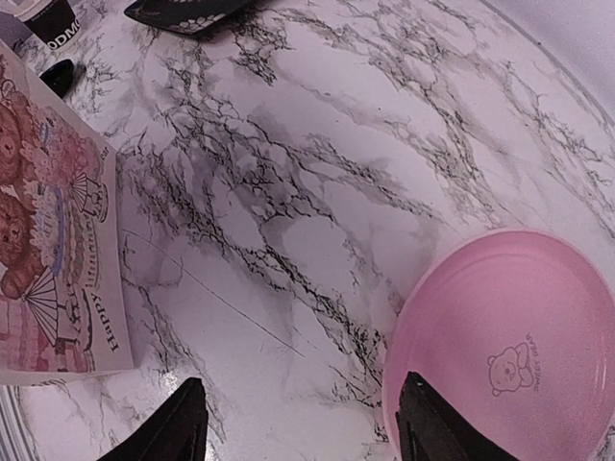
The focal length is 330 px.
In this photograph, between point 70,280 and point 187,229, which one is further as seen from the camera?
point 187,229

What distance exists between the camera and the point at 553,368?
180mm

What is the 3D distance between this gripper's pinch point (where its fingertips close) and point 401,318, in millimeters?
116

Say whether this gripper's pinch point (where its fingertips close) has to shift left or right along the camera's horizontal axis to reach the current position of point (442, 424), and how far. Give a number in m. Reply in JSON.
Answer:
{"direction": "right", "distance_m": 0.032}

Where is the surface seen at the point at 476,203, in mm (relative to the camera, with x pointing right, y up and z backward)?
(139, 20, -236)

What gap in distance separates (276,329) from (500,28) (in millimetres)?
422

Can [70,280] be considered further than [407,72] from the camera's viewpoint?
No

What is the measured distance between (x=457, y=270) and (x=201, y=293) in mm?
185

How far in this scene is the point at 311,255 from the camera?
238 mm

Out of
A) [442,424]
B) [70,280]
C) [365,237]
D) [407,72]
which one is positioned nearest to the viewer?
[442,424]

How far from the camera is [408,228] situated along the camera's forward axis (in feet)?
0.775

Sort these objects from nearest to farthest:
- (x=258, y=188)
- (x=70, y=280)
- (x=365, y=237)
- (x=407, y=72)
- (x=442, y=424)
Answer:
(x=442, y=424)
(x=70, y=280)
(x=365, y=237)
(x=258, y=188)
(x=407, y=72)

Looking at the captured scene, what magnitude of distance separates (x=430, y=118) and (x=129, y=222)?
0.280 m

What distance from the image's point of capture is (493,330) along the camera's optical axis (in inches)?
7.79

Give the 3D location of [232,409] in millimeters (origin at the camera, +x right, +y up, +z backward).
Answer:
(-47, -127, -205)

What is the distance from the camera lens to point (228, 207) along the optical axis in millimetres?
258

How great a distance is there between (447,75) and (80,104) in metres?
0.428

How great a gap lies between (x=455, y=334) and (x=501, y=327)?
3.7 centimetres

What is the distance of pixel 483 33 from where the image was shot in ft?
0.998

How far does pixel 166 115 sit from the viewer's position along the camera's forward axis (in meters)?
0.303

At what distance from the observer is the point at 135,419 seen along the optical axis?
0.677 ft

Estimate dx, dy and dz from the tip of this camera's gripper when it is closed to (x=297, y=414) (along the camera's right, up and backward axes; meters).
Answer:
(-0.003, -0.074, -0.106)

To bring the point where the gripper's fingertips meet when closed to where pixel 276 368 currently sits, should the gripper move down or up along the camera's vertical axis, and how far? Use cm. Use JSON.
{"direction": "down", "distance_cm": 4.4}

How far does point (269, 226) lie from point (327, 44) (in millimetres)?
209

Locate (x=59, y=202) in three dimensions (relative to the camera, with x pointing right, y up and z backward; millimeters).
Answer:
(-166, 18, -187)

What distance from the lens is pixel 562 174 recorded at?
0.235m

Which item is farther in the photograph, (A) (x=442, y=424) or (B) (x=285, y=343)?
(B) (x=285, y=343)
